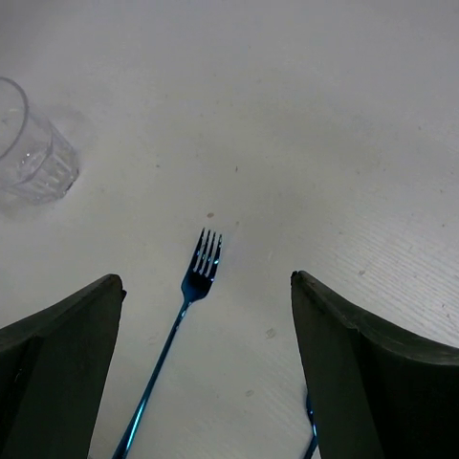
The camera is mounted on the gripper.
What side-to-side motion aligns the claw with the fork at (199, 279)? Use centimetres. left by 1.0 centimetres
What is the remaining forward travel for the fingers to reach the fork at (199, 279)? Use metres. roughly 0.088 metres
